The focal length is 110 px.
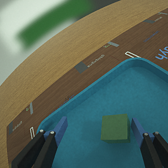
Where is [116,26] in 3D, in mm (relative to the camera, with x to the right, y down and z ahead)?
(682, -1268, 2099)

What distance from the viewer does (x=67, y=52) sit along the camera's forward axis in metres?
2.308

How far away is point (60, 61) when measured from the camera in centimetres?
217.0

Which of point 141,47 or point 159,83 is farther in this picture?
point 141,47

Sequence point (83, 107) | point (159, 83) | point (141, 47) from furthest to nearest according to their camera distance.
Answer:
point (141, 47)
point (83, 107)
point (159, 83)

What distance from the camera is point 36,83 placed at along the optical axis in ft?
6.848

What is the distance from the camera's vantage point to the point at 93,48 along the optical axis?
187.3 cm

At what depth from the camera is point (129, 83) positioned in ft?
0.696

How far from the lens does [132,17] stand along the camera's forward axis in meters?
2.120

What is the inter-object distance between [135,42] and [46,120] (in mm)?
326

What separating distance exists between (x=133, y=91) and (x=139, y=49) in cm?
14.4

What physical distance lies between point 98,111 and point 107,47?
0.224m

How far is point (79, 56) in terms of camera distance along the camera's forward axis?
192.3 cm

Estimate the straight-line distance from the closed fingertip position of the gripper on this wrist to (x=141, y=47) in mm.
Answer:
239

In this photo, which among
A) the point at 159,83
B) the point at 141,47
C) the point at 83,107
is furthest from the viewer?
the point at 141,47

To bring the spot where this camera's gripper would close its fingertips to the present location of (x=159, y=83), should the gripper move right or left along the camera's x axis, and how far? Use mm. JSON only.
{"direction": "right", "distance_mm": 124}

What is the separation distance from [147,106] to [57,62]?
2174 millimetres

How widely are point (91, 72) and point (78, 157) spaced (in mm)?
211

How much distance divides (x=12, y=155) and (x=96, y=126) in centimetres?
29.6

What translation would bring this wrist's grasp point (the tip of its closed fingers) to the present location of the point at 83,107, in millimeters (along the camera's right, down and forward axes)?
(-24, -8, 73)

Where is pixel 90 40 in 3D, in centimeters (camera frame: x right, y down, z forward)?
(11.7, -93.4, 218.3)

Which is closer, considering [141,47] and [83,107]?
[83,107]

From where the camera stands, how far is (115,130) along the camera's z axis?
13.4 cm

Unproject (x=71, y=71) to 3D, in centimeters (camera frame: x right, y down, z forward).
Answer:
(-4.1, -4.1, 34.6)
